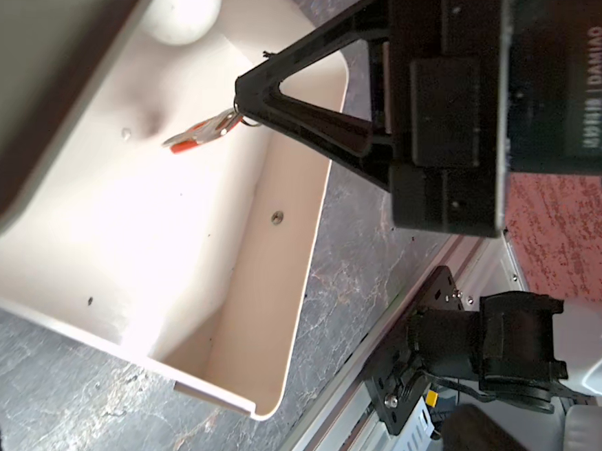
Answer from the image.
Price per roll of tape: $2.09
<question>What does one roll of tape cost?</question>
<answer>$2.09</answer>
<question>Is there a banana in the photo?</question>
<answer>No, there isn't.</answer>
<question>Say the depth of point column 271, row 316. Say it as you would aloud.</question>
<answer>twenty-five centimetres</answer>
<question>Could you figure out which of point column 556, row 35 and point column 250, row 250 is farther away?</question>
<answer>point column 250, row 250</answer>
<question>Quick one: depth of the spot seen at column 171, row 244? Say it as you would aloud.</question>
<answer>twenty-four centimetres</answer>
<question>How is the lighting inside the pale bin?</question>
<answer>It is very bright, with a washed-out glare on the bottom of the bin.</answer>
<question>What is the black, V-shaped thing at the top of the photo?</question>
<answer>A robot gripper's finger</answer>
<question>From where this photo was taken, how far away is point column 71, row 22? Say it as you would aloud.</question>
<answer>eight centimetres</answer>
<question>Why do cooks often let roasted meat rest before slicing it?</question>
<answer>Resting helps the meat keep more of its juices when it is cut.</answer>
